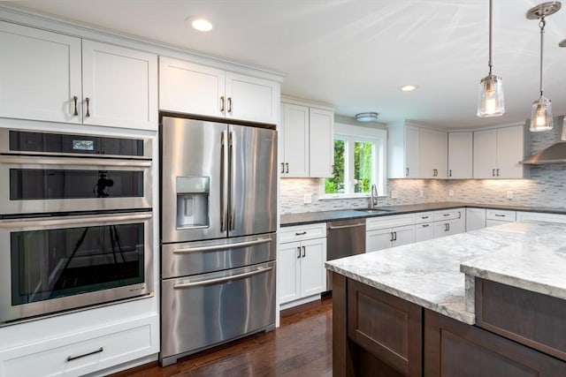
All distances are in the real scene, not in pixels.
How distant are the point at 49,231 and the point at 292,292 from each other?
210 centimetres

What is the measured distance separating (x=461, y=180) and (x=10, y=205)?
6.34 metres

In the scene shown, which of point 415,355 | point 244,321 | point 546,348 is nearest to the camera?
point 546,348

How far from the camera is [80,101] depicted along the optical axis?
1.81 m

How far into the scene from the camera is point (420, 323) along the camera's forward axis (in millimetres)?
1127

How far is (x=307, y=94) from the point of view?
326 cm

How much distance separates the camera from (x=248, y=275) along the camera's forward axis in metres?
2.38

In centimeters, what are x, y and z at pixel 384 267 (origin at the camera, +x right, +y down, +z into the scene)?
(52, 41, 146)

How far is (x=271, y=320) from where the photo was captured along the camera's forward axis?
2549 millimetres

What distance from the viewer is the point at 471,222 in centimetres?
488

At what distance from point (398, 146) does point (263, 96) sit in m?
2.92

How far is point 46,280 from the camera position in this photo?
172 cm

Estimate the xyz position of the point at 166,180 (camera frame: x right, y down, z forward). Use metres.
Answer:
(-0.84, -0.06, 2.06)

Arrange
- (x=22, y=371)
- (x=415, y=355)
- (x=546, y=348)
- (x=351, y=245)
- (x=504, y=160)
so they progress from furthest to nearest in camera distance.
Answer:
(x=504, y=160), (x=351, y=245), (x=22, y=371), (x=415, y=355), (x=546, y=348)

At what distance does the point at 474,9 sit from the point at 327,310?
9.07 ft

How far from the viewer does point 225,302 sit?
7.45 ft

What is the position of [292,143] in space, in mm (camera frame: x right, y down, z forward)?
(109, -527, 3338)

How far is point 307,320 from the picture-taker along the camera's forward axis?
2.81m

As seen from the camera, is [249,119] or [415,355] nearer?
[415,355]

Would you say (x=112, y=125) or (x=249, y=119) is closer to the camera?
(x=112, y=125)

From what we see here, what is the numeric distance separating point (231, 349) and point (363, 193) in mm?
3016

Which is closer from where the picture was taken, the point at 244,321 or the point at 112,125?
the point at 112,125

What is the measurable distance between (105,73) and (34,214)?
38.3 inches
